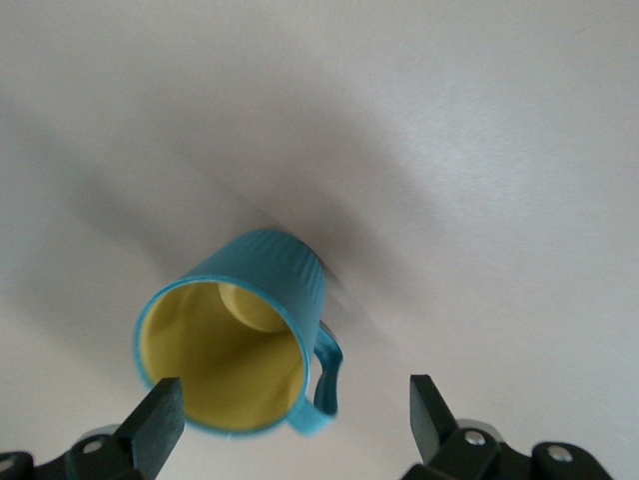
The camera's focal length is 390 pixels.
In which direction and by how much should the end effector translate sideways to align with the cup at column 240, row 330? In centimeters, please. left: 4.1
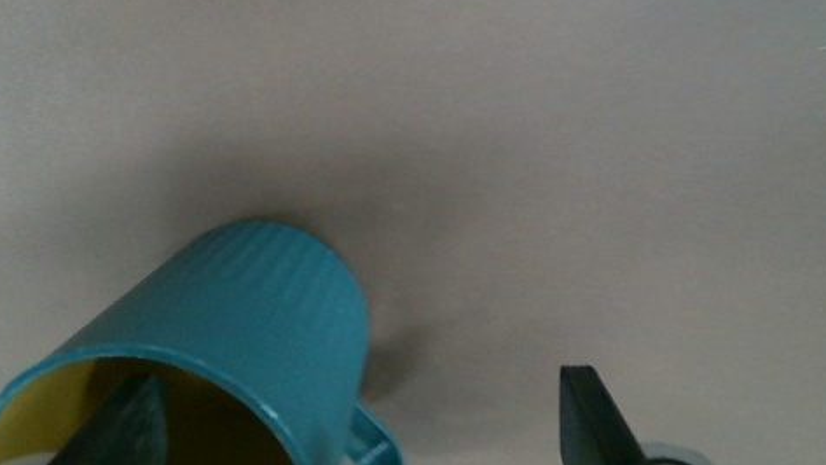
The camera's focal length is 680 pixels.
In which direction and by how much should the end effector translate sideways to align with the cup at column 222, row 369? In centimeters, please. left: 2.8
